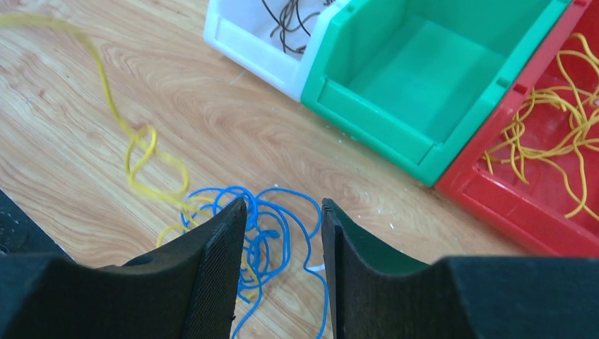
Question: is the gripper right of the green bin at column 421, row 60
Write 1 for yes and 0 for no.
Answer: 0

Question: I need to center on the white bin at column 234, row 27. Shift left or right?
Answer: My answer: left.

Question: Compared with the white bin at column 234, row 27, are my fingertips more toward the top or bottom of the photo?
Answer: The fingertips are nearer the bottom of the photo than the white bin at column 234, row 27.

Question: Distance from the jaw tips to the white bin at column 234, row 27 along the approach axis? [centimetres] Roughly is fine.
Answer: Roughly 19 centimetres ahead of the tips.

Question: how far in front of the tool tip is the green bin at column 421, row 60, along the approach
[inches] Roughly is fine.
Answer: Still 7 inches.

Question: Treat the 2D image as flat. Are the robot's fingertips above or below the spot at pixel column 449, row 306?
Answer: The robot's fingertips appear above the spot at pixel column 449, row 306 in the 2D image.

